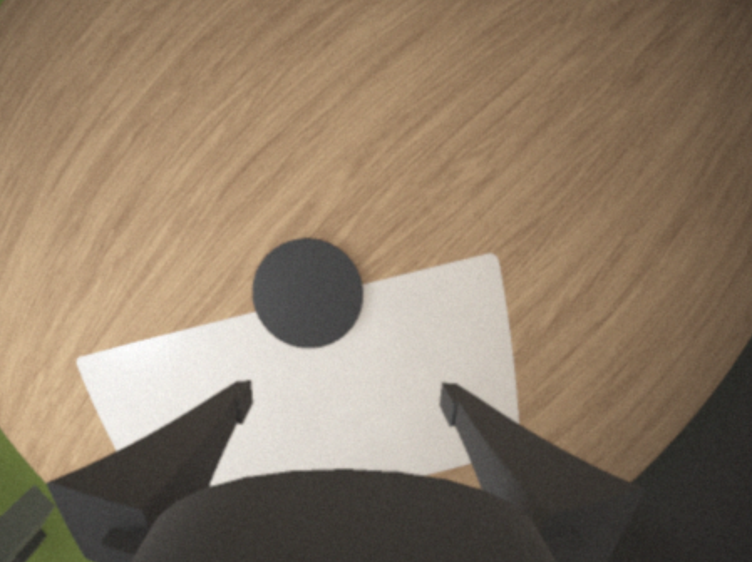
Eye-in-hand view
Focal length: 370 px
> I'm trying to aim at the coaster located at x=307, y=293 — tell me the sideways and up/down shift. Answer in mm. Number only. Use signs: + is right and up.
-32, 8
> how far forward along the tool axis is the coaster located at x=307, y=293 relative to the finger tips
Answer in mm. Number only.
161
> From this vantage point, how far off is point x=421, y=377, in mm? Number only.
311
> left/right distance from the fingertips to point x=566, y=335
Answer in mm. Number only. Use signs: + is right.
202
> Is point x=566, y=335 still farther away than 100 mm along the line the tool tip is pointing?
Yes.
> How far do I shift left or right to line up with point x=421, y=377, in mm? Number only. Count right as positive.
64
